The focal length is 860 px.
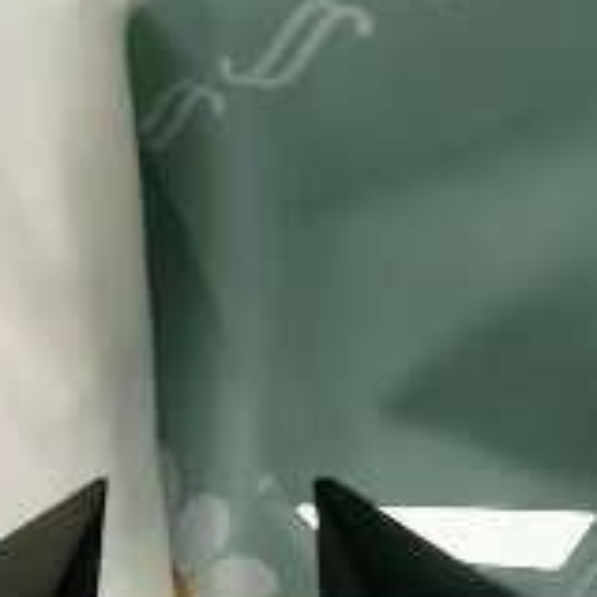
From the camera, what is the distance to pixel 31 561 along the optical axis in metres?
0.14

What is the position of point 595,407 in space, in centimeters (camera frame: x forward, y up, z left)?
(14.5, -1.8, -4.8)

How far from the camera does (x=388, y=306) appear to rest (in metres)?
0.16

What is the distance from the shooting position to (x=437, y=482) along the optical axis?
0.17 m

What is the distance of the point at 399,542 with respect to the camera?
6.18 inches

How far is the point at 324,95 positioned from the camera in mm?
153

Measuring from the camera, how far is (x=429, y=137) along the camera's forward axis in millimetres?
143

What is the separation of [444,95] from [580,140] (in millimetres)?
22

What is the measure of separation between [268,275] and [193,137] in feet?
0.11

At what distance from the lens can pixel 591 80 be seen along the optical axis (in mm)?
125

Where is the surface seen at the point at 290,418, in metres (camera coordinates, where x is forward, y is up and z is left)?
(0.193, -0.027, 0.002)

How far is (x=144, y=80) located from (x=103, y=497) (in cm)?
8.9

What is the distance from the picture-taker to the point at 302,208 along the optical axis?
0.17 m

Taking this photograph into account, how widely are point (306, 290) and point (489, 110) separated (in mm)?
54

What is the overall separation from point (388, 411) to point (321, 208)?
4.3 centimetres

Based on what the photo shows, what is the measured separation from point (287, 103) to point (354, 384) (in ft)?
0.19

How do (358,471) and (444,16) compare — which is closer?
(444,16)

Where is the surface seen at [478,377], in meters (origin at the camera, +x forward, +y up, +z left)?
(0.156, -0.014, -0.032)

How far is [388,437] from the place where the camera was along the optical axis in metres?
0.18
